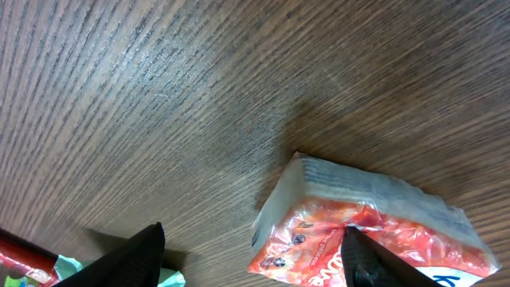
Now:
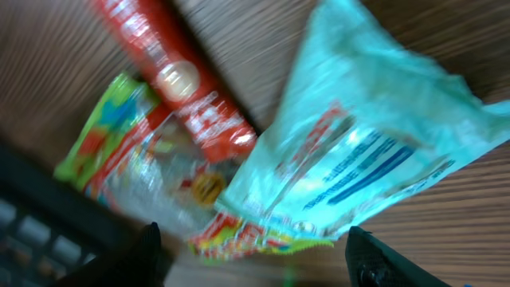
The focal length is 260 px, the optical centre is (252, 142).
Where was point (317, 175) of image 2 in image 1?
out of view
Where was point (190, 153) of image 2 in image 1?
out of view
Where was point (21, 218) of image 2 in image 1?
out of view
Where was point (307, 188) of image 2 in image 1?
out of view
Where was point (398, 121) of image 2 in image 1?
out of view
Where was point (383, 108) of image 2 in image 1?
out of view
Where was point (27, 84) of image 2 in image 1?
out of view
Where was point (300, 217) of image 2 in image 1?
out of view
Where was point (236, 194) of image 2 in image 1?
out of view
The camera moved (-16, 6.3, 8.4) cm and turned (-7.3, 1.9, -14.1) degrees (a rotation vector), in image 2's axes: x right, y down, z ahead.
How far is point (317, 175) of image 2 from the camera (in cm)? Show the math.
Match in image 1: out of view, so can't triangulate
Depth ≈ 11.2 cm
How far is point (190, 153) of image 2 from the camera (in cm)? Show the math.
Match in image 1: out of view, so can't triangulate
Depth ≈ 15.3 cm
